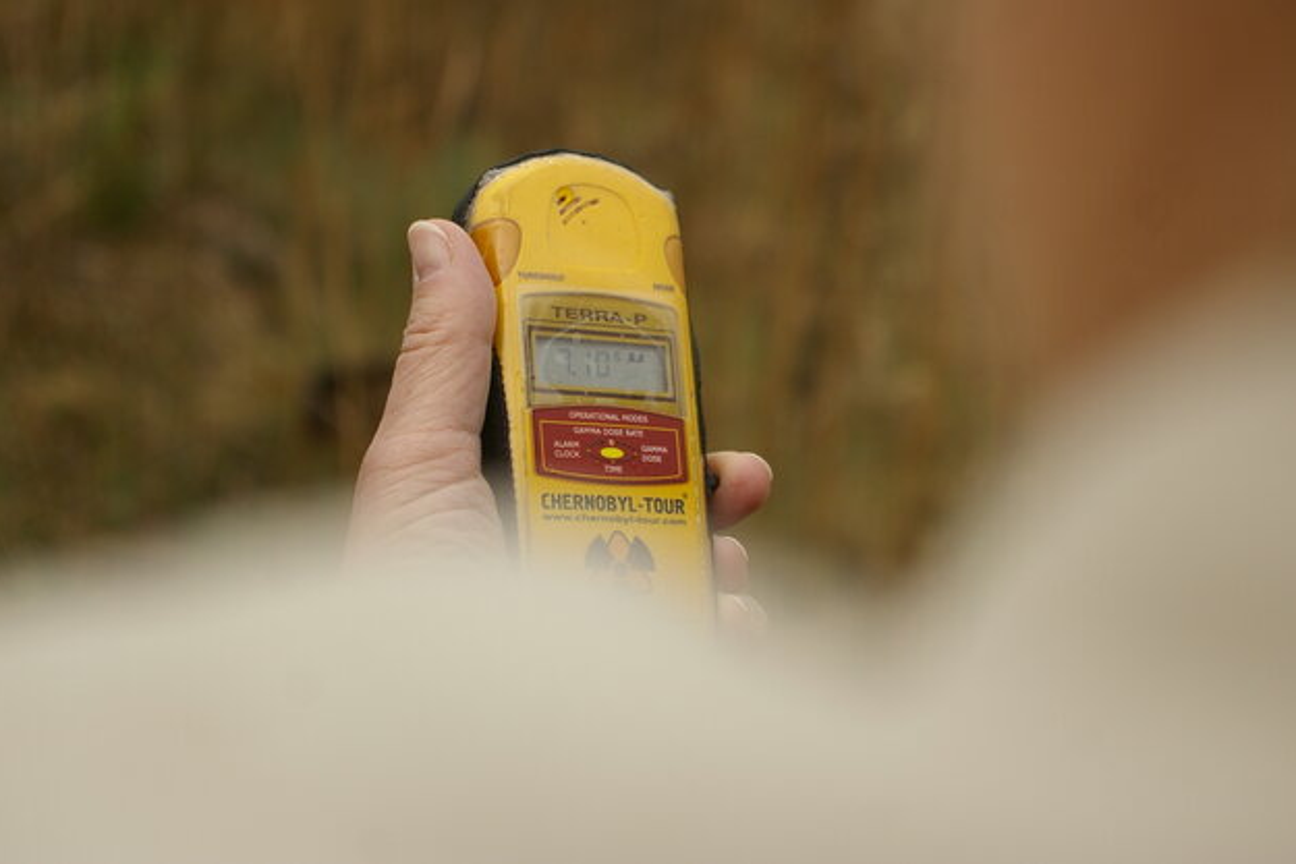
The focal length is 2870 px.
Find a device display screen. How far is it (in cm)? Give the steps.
Position in the image: (600, 365)
Edge pixels: (536, 359), (668, 371)
Apparent size = √((668 - 536)² + (371 - 359)²) = 133 px
Physical size ≈ 3.4 cm
Distance from the camera = focal length × physical size / apparent size = 2870 × 3.4 / 133 = 73.4 cm
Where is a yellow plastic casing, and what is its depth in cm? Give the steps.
Position in the image: (598, 373)
Edge pixels: (556, 154), (639, 589)
Apparent size = √((639 - 556)² + (589 - 154)²) = 443 px
Physical size ≈ 11.3 cm
Distance from the camera = focal length × physical size / apparent size = 2870 × 11.3 / 443 = 73.2 cm
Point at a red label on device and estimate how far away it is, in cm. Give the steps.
Position in the image: (608, 444)
Edge pixels: (533, 438), (681, 452)
Apparent size = √((681 - 533)² + (452 - 438)²) = 149 px
Physical size ≈ 3.7 cm
Distance from the camera = focal length × physical size / apparent size = 2870 × 3.7 / 149 = 71.3 cm
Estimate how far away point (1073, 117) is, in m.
0.940
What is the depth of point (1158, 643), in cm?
87.5
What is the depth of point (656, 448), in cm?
73.6
